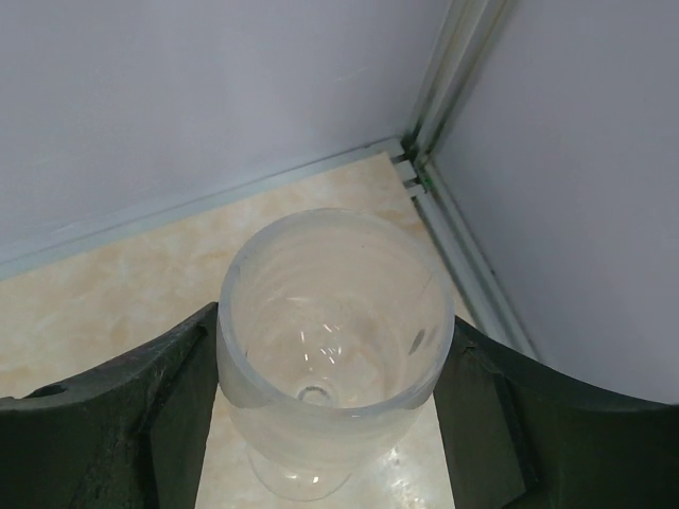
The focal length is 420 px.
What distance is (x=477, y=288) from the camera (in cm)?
37.7

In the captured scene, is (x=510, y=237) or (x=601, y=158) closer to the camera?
(x=601, y=158)

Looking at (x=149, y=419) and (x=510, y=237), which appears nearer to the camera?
(x=149, y=419)

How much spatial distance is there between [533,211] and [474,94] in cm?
10.8

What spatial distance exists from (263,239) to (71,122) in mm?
205

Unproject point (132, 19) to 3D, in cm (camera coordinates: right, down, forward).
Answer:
(-10.8, -12.4, 21.3)

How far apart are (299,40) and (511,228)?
0.228 metres

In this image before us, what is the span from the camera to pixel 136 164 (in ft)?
1.040

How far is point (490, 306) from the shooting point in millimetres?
375

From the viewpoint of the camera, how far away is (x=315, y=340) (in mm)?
175

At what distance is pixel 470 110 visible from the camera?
14.03 inches

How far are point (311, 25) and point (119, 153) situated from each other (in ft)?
0.533

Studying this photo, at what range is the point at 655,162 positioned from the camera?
8.75 inches

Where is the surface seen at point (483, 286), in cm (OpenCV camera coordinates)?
(13.2, 2.6, 38.2)

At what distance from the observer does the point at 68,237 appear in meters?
0.352

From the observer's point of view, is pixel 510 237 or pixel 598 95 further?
pixel 510 237

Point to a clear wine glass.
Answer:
(318, 424)

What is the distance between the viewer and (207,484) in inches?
11.89
